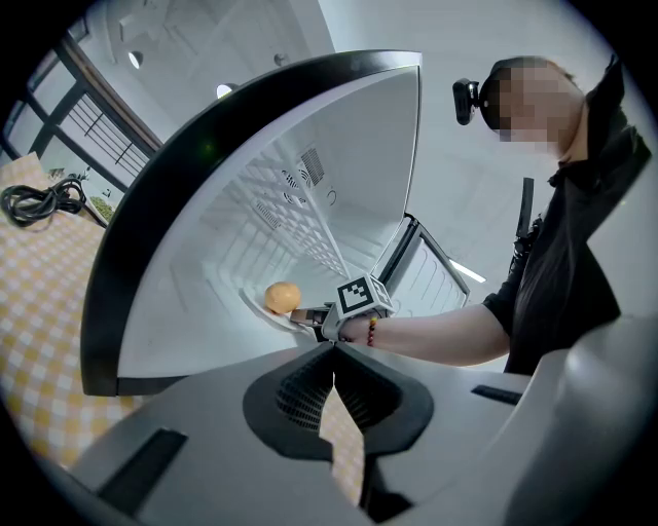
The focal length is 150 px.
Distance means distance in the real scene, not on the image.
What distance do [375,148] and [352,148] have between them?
55mm

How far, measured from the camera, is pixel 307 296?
40.9cm

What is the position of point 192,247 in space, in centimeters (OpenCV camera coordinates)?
(-23.0, -2.9, 20.7)

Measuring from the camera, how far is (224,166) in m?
0.050

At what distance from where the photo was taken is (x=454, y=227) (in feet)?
9.408

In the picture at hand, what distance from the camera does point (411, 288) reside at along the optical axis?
0.415 m

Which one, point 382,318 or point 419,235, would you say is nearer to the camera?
point 382,318

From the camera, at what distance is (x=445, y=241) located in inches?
132.02

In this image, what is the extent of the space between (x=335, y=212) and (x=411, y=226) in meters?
0.236

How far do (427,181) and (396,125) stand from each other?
3.139 metres

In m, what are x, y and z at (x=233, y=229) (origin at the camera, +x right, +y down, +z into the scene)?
(-0.184, -0.066, 0.261)

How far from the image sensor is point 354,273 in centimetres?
40.2

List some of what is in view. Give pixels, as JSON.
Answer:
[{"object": "black cable", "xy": [40, 200]}]

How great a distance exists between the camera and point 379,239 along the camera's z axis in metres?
0.419

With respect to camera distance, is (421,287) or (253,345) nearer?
(253,345)

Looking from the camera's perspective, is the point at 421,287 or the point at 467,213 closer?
the point at 421,287

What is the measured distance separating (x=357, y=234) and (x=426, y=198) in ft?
10.804

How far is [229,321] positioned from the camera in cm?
17.4
